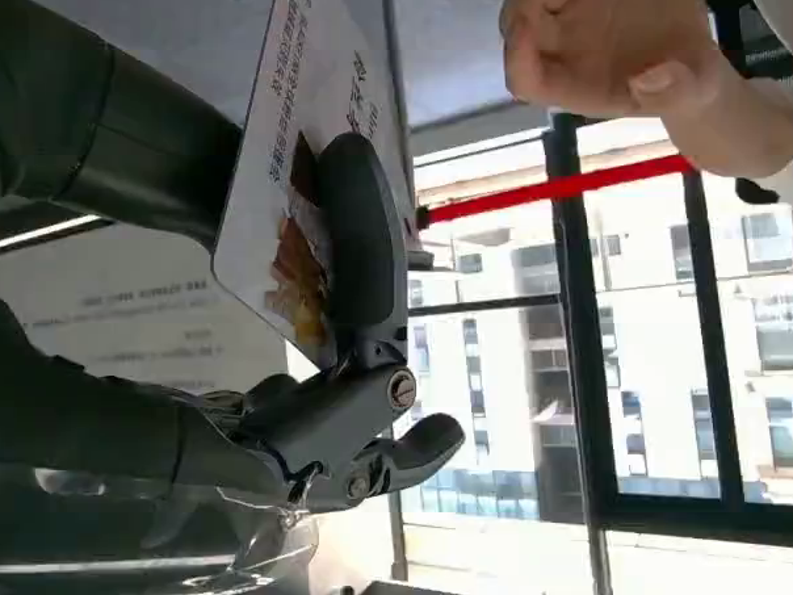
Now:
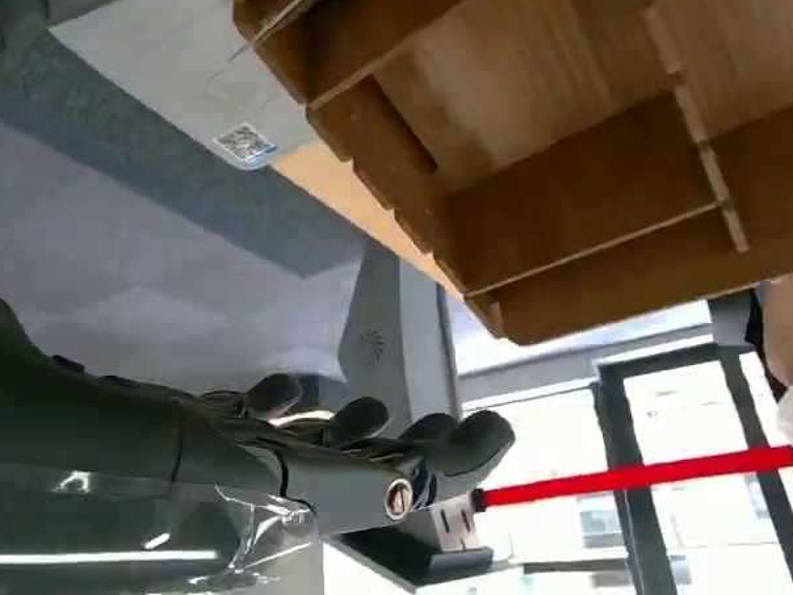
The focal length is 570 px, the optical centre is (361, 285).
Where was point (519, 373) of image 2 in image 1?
[473, 124]
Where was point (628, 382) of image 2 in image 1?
[580, 133]
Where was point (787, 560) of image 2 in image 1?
[696, 286]
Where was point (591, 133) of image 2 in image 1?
out of view
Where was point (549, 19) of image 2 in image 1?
out of view
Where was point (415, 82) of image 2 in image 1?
out of view
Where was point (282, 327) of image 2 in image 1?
[220, 68]
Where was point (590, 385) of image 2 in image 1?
[542, 135]
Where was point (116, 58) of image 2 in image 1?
out of view
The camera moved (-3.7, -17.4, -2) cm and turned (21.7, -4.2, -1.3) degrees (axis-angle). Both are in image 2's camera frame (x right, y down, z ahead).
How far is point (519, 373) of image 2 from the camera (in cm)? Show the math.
In image 1: (473, 124)
Lens distortion: small
With the camera's turn undone = (473, 124) rotated by (-21.7, 4.2, 1.3) degrees = (514, 346)
Shift in y = 346 − 373 = -27 px
Pixels from centre = 346 − 285 = 61 px
Depth = (focal length × move down − pixels from centre × move ahead) / shift = (570 × (-17.4) − 61 × (-2)) / (-27) = (-9918 − (-122)) / (-27) = -9796 / (-27) = 362.8 cm
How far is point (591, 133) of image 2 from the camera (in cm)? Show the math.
In image 1: out of view, so can't triangulate
Estimated depth ≈ 22.4 cm
